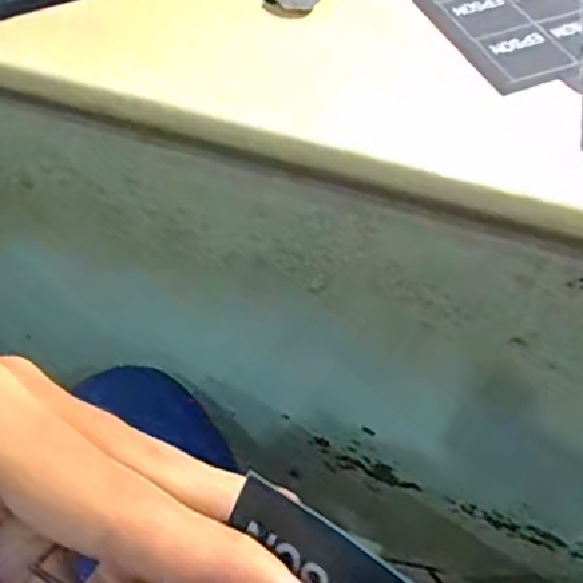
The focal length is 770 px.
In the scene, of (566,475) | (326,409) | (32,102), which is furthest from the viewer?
(326,409)

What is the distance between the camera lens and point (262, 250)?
0.505m

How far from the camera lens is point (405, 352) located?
54.3 centimetres

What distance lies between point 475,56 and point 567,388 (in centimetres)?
22.2

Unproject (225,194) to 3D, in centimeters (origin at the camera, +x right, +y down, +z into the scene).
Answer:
(-4.1, -6.0, 46.5)

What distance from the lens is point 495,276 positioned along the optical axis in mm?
437

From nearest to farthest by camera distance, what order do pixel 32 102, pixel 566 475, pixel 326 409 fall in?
pixel 32 102
pixel 566 475
pixel 326 409

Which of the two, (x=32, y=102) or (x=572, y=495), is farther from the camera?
(x=572, y=495)

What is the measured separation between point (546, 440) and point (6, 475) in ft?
1.629

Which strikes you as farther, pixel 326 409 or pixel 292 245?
pixel 326 409

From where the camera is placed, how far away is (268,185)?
1.452 feet

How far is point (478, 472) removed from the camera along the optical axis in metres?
0.657

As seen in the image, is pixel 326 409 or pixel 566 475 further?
pixel 326 409

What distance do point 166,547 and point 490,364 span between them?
1.309ft

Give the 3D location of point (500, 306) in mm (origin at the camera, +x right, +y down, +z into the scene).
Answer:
(122, 8, 458)

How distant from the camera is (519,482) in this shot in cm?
64.1

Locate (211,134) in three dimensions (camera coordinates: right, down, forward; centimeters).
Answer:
(-4.3, -8.6, 41.2)

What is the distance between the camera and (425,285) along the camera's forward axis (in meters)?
0.470

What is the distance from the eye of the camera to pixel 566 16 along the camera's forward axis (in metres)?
0.435

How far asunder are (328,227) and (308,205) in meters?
0.021

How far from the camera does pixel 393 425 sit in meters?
0.647

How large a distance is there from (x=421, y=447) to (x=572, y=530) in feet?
0.457

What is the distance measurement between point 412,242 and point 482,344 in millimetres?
96
